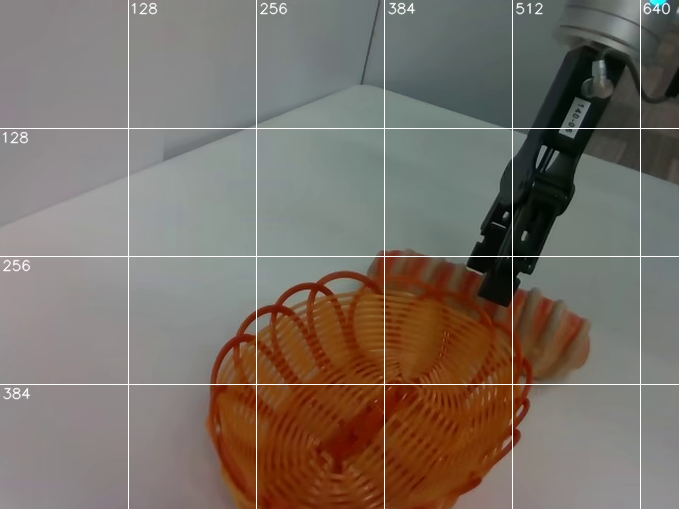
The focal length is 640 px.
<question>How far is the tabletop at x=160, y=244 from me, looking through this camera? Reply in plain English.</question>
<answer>The distance between the camera and the tabletop at x=160, y=244 comes out to 0.435 m.</answer>
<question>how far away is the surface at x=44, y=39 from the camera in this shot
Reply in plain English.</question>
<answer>The depth of the surface at x=44, y=39 is 0.385 m.</answer>
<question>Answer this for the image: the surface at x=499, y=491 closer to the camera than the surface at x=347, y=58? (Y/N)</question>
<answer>Y</answer>
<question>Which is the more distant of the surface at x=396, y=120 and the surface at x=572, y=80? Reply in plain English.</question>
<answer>Ranking the surface at x=396, y=120 and the surface at x=572, y=80 by depth, the farther comes out as the surface at x=396, y=120.</answer>
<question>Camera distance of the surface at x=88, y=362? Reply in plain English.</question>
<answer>Looking through the camera, the surface at x=88, y=362 is about 0.333 m away.</answer>
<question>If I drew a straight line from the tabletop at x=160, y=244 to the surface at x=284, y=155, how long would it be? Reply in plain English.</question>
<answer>Between the tabletop at x=160, y=244 and the surface at x=284, y=155, the distance is 0.195 m.</answer>
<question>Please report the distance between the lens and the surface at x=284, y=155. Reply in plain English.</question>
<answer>The distance between the lens and the surface at x=284, y=155 is 0.594 m.</answer>
